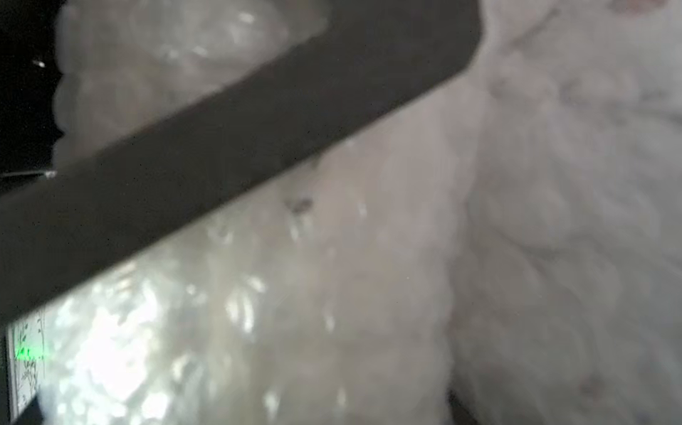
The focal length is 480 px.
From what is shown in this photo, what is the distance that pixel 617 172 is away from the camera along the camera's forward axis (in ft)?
0.28

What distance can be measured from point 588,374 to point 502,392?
0.01m

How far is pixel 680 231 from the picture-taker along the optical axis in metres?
0.08

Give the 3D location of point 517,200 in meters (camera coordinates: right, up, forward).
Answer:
(0.030, 0.003, 0.094)

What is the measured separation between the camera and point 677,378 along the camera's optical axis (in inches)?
3.19

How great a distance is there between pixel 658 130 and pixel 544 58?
2.0 cm

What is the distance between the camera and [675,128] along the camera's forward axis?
7.9 centimetres

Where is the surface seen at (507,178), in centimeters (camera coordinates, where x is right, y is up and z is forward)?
(2.9, 0.7, 9.6)

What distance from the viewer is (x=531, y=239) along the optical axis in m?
0.09

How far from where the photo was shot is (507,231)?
96 mm

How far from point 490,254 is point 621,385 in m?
0.02

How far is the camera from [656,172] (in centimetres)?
8.1

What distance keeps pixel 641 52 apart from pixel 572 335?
0.04 m

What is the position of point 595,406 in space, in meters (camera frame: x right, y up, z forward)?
(0.037, -0.026, 0.087)

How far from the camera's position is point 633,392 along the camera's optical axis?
84 millimetres

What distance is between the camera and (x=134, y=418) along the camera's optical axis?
0.07m
